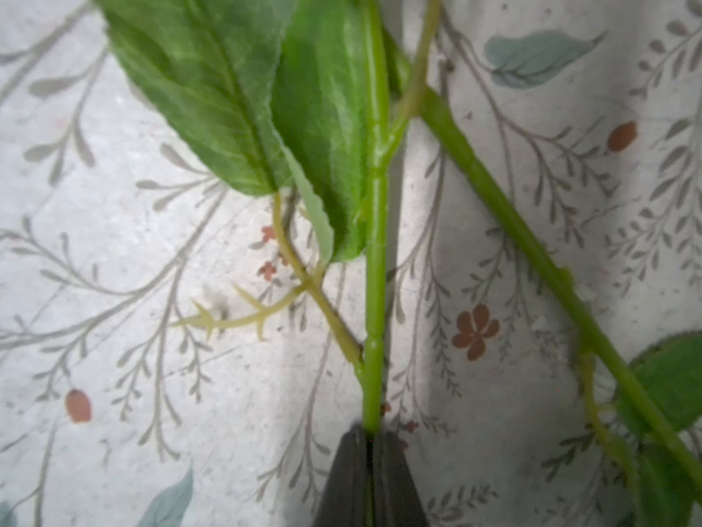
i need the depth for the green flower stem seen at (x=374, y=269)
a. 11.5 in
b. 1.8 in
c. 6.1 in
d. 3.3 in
d

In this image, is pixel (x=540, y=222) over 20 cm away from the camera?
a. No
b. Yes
a

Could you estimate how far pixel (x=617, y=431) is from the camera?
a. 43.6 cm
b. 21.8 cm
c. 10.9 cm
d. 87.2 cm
c

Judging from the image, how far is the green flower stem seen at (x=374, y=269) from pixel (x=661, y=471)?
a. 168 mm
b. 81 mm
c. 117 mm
c

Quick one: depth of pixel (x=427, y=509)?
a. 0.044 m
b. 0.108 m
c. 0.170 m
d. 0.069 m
b

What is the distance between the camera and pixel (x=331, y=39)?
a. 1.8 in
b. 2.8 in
b

